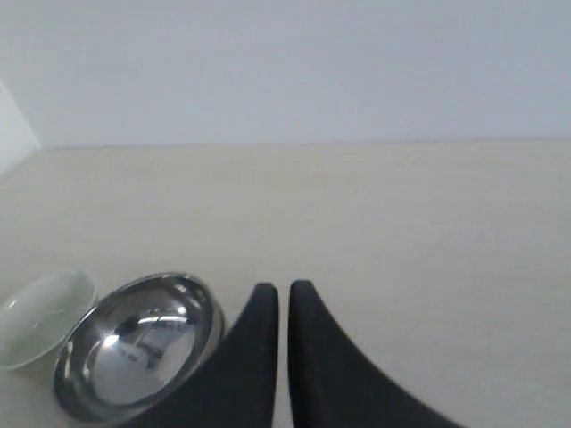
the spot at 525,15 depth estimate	487 mm.
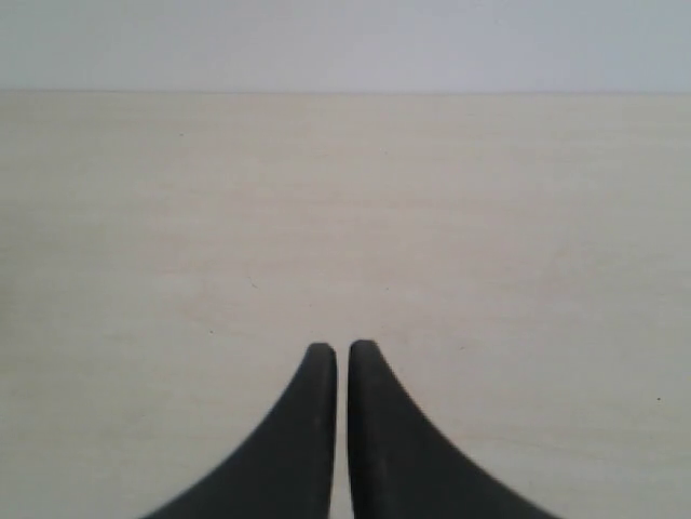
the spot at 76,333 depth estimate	354 mm.
